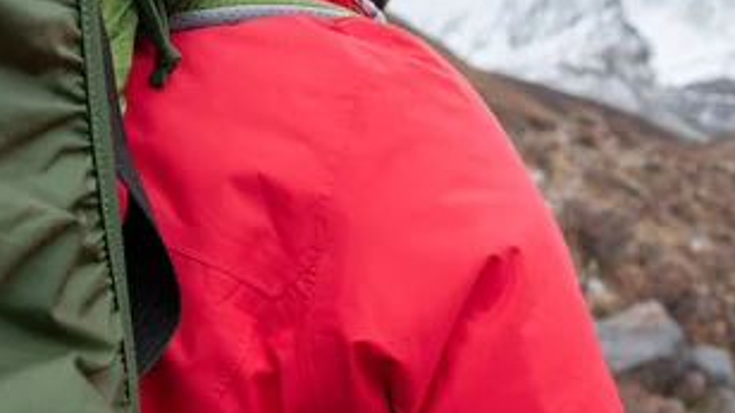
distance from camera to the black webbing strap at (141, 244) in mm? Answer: 703
